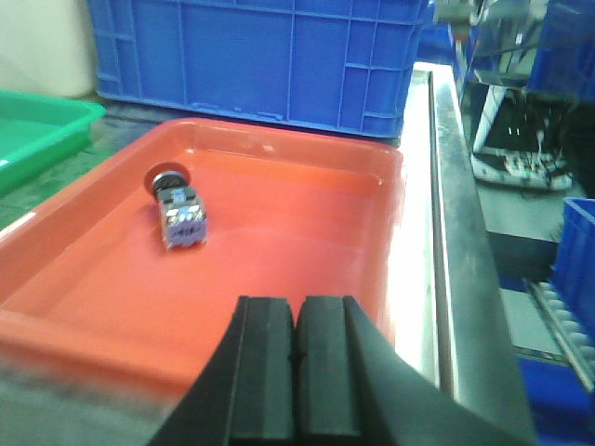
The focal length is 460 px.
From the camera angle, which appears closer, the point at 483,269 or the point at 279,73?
the point at 483,269

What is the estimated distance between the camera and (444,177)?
1.390 ft

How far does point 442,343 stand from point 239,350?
19.7cm

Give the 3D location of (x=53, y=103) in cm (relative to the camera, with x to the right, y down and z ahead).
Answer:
(-28.1, -12.1, 53.2)

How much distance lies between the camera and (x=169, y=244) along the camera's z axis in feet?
1.081

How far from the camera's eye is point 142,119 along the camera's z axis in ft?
1.829

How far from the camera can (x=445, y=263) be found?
31.2cm

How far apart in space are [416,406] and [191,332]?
0.220 meters

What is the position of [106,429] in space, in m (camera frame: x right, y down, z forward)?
(-0.085, 0.099, 0.207)

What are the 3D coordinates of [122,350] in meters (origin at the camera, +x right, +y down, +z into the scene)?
(-0.083, 0.067, 0.219)

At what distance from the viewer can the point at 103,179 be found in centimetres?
37.7

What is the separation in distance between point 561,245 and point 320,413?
0.878 meters

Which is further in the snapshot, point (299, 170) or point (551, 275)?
point (551, 275)

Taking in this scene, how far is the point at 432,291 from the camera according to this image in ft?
0.999

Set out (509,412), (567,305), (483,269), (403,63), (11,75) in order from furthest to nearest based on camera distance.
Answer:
1. (567,305)
2. (11,75)
3. (403,63)
4. (483,269)
5. (509,412)

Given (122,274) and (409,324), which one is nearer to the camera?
(409,324)

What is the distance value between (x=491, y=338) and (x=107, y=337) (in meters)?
0.201

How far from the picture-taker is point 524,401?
0.222m

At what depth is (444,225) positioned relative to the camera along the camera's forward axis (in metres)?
0.355

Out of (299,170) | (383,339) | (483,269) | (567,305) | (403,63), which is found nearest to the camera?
(383,339)

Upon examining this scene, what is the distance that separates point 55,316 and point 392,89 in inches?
16.22

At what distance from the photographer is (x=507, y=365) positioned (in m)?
0.239

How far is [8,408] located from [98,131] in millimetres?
364
